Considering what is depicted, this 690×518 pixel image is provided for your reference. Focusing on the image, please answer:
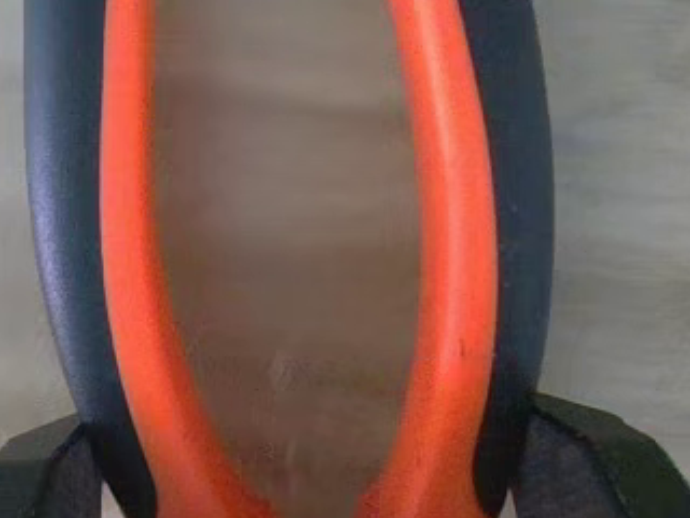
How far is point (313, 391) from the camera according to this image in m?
0.10

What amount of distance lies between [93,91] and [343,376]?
4.5cm

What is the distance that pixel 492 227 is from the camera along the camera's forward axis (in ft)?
0.28

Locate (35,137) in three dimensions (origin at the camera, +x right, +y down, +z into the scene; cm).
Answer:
(-3.1, -1.2, 8.3)

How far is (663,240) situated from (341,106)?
0.04 metres

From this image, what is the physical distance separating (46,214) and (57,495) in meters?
0.03

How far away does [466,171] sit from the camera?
0.283ft

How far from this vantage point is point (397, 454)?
3.60 inches

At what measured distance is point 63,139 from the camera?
0.08m

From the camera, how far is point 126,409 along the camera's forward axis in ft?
0.27

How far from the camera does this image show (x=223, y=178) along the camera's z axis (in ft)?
0.33

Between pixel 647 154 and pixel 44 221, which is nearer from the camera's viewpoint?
pixel 44 221

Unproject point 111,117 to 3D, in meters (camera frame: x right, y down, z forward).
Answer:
(-0.023, -0.014, 0.083)

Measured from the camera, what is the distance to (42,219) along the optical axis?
0.08m

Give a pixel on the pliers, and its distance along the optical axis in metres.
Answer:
(460, 184), 0.086 metres

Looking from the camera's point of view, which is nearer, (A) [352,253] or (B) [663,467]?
(B) [663,467]
